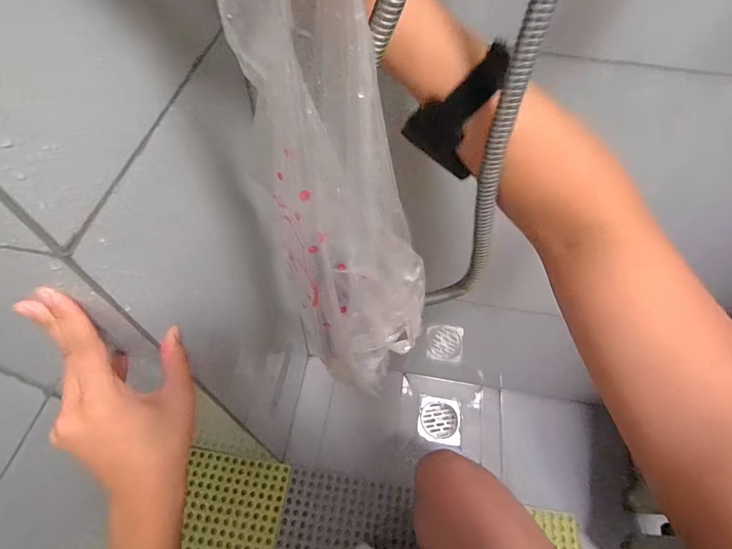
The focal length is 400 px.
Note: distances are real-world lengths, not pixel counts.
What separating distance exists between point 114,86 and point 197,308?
0.609 ft

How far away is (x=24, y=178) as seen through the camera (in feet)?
0.563

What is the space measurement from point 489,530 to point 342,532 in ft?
1.144

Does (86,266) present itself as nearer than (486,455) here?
Yes

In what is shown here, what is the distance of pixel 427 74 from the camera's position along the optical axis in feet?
0.847

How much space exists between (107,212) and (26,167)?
0.175ft

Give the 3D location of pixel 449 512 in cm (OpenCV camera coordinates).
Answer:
(12.2, 34.6, 57.6)

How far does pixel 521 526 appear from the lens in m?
0.565

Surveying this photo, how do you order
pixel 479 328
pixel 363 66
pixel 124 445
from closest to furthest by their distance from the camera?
1. pixel 363 66
2. pixel 124 445
3. pixel 479 328

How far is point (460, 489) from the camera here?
0.592m

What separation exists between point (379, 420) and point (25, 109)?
0.870 metres

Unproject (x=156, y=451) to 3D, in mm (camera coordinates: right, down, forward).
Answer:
(-140, 119, 265)

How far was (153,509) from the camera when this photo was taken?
0.864 ft

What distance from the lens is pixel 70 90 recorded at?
0.188 metres

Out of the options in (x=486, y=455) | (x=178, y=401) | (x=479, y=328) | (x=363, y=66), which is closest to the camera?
(x=363, y=66)

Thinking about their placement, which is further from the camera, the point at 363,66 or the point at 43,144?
the point at 43,144

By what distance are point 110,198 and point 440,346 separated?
0.902m

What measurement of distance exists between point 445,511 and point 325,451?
35.3 cm

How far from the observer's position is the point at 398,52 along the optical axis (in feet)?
0.842

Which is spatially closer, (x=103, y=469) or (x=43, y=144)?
(x=43, y=144)

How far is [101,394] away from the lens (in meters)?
0.247

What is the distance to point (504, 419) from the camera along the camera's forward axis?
0.933 m

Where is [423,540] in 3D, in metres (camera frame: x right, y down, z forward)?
(0.083, 0.385, 0.573)
